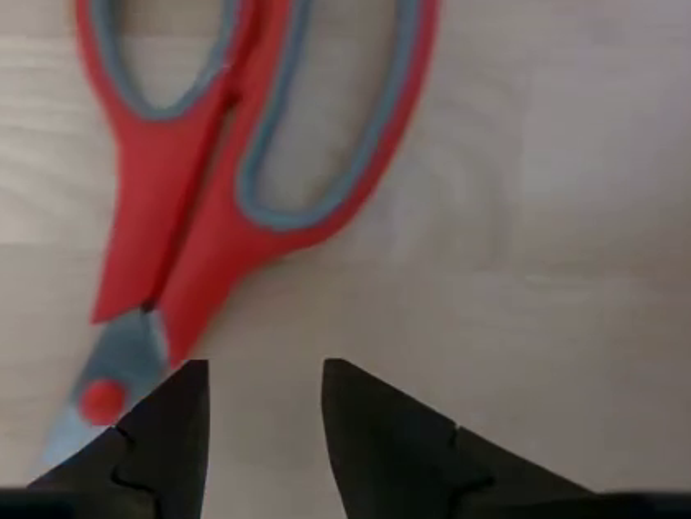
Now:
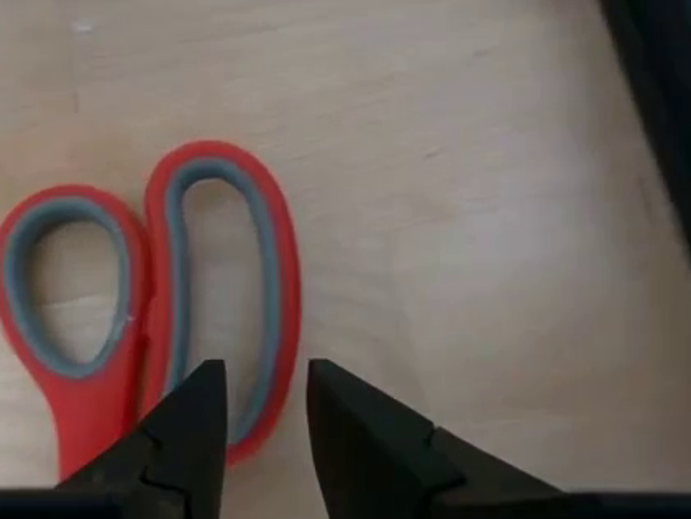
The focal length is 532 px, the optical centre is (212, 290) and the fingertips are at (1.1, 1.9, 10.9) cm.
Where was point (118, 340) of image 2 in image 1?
[205, 89]
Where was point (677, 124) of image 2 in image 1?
out of view
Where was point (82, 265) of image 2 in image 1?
out of view
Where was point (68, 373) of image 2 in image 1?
[144, 114]
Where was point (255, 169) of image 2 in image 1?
out of view
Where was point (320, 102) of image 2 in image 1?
out of view
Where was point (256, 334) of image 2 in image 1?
[356, 127]
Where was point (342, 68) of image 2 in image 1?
out of view
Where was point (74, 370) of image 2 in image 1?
[151, 113]
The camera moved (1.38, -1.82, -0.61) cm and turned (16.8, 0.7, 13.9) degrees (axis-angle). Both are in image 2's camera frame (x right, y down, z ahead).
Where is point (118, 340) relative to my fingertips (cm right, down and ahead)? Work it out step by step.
Same point in image 1: (205, 89)
Lens distortion: small
Without the rotation = (205, 89) rotated by (-16.8, -0.7, -13.9) degrees = (172, 260)
Shift in y = 260 − 340 = -80 px
Pixels from centre = 260 − 290 = -30 px
Depth = (focal length × move down − pixels from centre × move ahead) ÷ shift = (532 × (-1.82) − (-30) × (-0.61)) ÷ (-80) = (-968.24 − 18.3) ÷ (-80) = -986.54 ÷ (-80) = 12.3 cm
Right of the camera = (x − centre x) × depth ÷ focal length = (118 − 212) × 12.3 ÷ 532 = -2.2 cm
Down from the camera = (y − centre y) × depth ÷ focal length = (340 − 290) × 12.3 ÷ 532 = 1.2 cm
From the fingertips = (right, down, depth) − fingertips = (-2.2, 1.2, 12.3) − (1.1, 1.9, 10.9) = (-3.3, -0.7, 1.4) cm
Between the fingers? no
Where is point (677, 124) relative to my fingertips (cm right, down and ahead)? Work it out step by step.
Same point in image 1: out of view, so can't triangulate
Depth ≈ 11.7 cm
Right of the camera = (x − centre x) × depth ÷ focal length = (677 − 212) × 11.7 ÷ 532 = 10.2 cm
Down from the camera = (y − centre y) × depth ÷ focal length = (124 − 290) × 11.7 ÷ 532 = -3.7 cm
From the fingertips = (right, down, depth) − fingertips = (10.2, -3.7, 11.7) − (1.1, 1.9, 10.9) = (9.1, -5.6, 0.8) cm
Between the fingers? no
